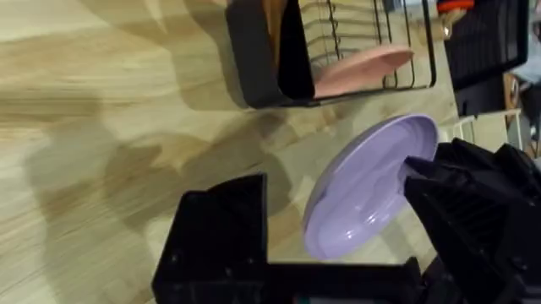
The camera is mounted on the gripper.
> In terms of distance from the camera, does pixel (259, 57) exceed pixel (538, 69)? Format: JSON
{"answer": false}
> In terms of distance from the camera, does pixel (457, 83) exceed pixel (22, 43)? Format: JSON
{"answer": true}
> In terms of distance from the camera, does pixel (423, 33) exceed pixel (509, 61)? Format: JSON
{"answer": false}
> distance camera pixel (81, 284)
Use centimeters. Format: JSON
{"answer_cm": 34.3}
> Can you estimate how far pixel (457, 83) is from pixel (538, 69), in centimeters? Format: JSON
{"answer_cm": 80.3}
